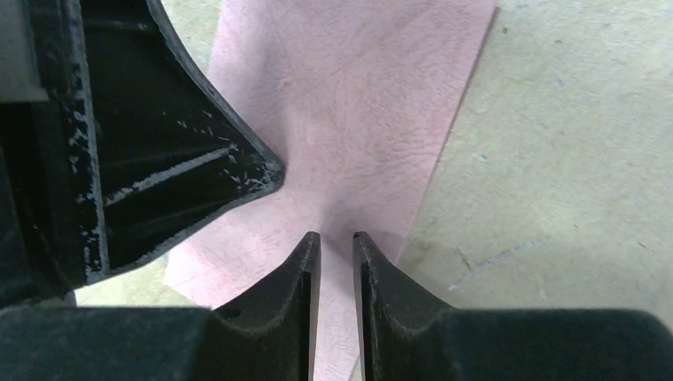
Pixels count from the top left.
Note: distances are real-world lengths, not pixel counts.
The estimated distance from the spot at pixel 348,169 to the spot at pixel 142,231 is 0.075 m.
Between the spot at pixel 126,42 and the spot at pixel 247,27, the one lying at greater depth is the spot at pixel 247,27.
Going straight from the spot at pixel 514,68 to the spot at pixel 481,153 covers 0.029 m.
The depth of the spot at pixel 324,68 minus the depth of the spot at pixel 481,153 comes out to 0.021 m.
